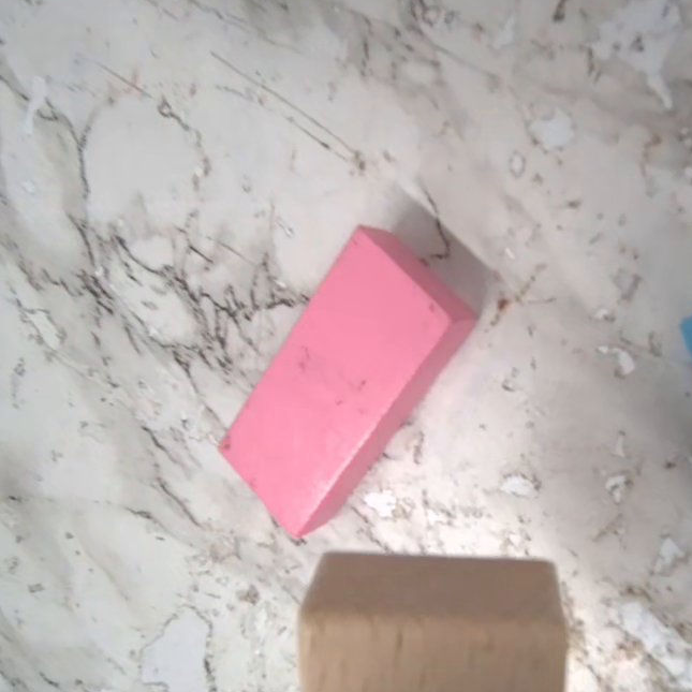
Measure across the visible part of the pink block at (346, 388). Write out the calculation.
True span ≈ 3.0 cm
Opposite edges: (285, 343), (399, 426)
Apparent span = √((399 - 285)² + (426 - 343)²) = 141 px
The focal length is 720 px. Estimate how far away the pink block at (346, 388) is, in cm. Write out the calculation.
Distance = focal length × true span / apparent span = 720 × 3.0 / 141 = 15.3 cm
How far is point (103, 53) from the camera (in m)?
0.19
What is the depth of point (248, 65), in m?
0.17
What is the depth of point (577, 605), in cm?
15.3
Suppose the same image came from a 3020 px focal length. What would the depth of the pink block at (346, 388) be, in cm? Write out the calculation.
Distance = focal length × true span / apparent span = 3020 × 3.0 / 141 = 64.3 cm
